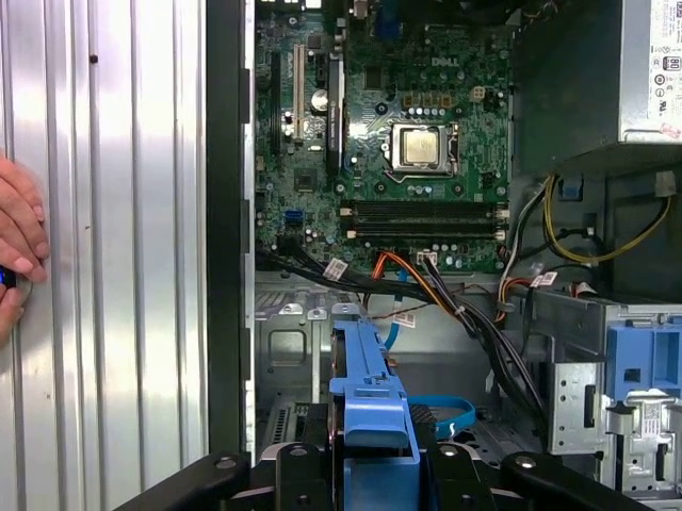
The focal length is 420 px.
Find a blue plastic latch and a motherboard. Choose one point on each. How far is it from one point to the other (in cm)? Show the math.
Blue plastic latch: at (643, 356), depth: about 26.4 cm
Motherboard: at (382, 141), depth: about 40.4 cm
Offset in the image plane: about 23.2 cm
Depth offset = 40.4 - 26.4 = 14.0 cm
Distance = sqrt(offset in the image plane^2 + depth offset^2) = sqrt(23.2^2 + 14.0^2) = 27.1 cm
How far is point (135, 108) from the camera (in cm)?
40.9
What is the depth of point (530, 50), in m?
0.39
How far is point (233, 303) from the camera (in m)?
0.24
